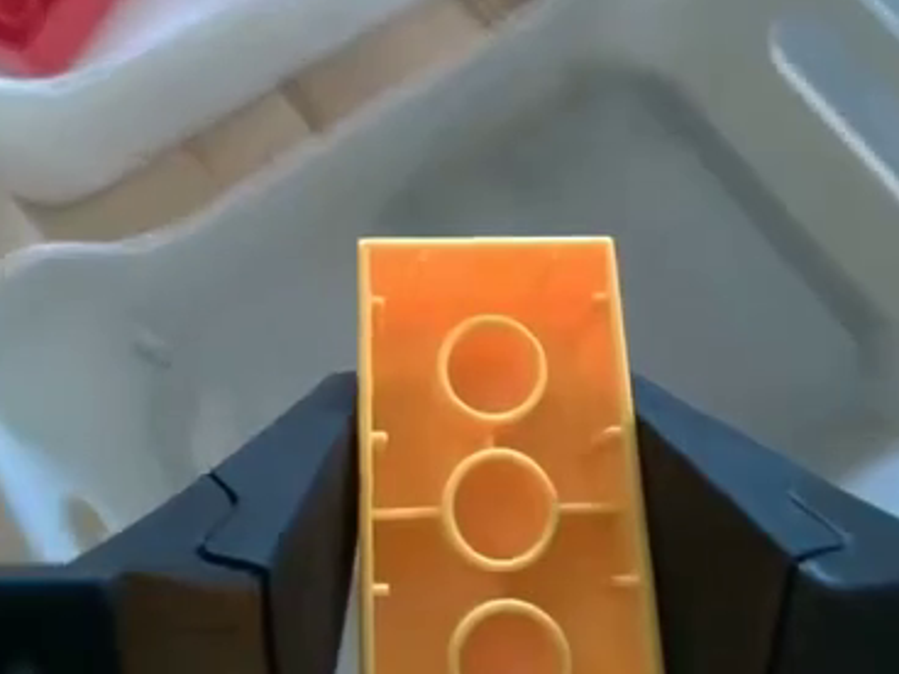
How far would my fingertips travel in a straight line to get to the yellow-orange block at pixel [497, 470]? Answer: 19 mm
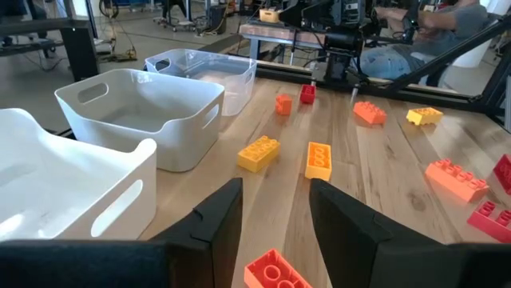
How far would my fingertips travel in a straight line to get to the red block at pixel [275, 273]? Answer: 124 mm
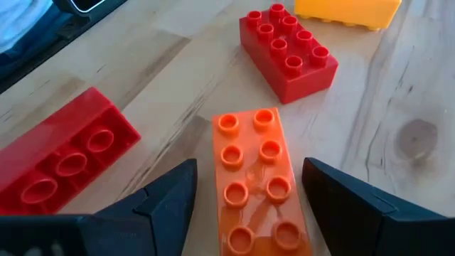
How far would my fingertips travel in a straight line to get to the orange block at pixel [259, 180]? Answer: 19 mm
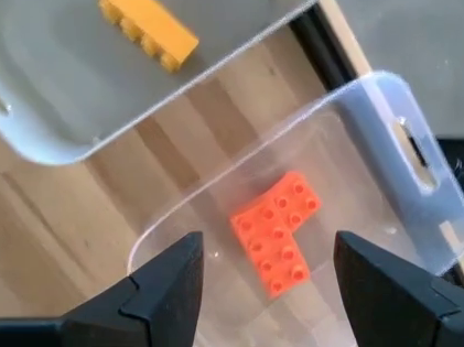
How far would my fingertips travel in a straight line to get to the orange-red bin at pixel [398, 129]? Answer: 171 mm
